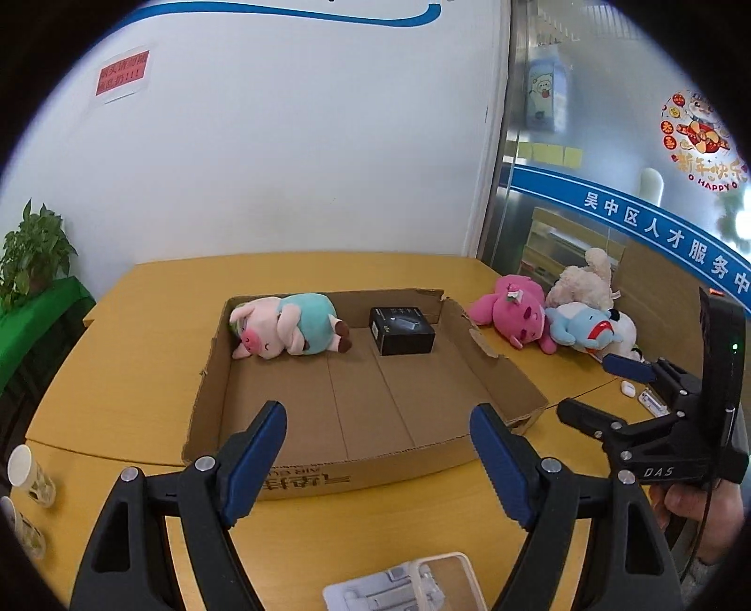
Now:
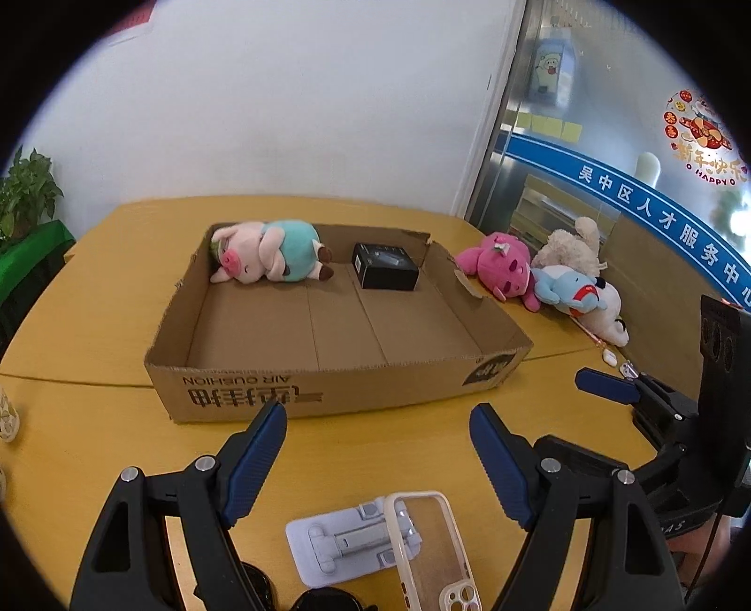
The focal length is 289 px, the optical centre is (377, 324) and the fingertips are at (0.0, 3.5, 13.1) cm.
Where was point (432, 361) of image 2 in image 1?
[453, 439]
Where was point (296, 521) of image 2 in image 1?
[332, 585]
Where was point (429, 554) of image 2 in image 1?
[451, 607]
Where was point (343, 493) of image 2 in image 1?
[374, 559]
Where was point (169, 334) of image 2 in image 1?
[200, 424]
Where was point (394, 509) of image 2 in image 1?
[418, 571]
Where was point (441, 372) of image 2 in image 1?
[460, 446]
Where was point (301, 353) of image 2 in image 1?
[327, 430]
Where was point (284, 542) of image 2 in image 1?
[322, 603]
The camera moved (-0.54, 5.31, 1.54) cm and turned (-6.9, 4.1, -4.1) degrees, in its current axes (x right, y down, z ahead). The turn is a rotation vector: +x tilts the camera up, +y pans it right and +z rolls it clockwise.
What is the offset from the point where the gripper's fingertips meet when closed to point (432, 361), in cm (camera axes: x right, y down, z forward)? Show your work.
In image 1: (453, 439)
Lens distortion: too large to triangulate
Depth ~ 27.3 cm
Right of the camera = (x - centre x) * depth / focal length = (432 - 377) * 27.3 / 289 = 5.2 cm
Down from the camera = (y - centre y) * depth / focal length = (361 - 324) * 27.3 / 289 = 3.5 cm
From the fingertips = (right, down, depth) - fingertips = (5.2, 3.5, 27.3) - (0.0, 3.5, 13.1) = (5.2, 0.0, 14.2) cm
Is that point where the fingertips would close? no
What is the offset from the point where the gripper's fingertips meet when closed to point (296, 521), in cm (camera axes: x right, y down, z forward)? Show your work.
In image 1: (332, 585)
Lens distortion: too large to triangulate
Depth ~ 19.1 cm
Right of the camera ~ -6.7 cm
Down from the camera ~ 16.2 cm
From the fingertips = (right, down, depth) - fingertips = (-6.7, 16.2, 19.1) - (0.0, 3.5, 13.1) = (-6.7, 12.7, 6.0) cm
Is that point where the fingertips would close? no
